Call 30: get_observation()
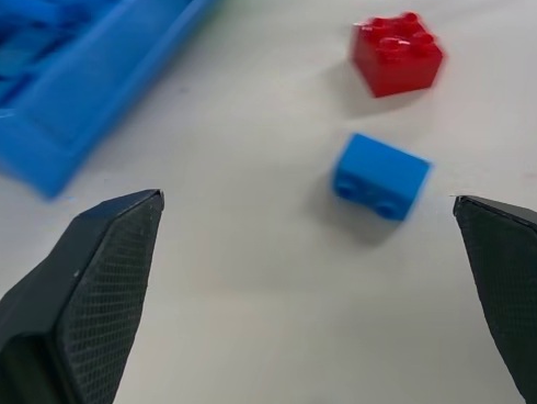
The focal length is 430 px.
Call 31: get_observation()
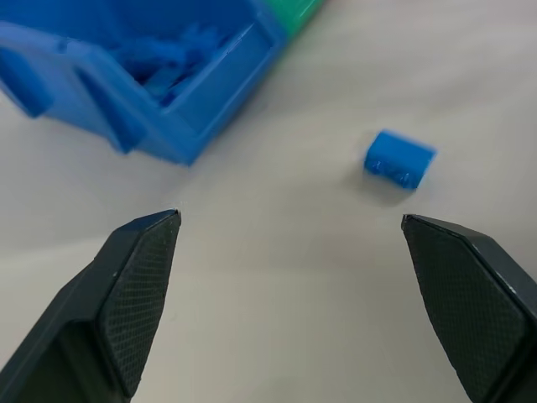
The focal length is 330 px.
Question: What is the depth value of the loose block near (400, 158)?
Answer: Approx. 0.18 m

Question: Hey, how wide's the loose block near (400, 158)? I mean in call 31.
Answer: Approx. 0.03 m

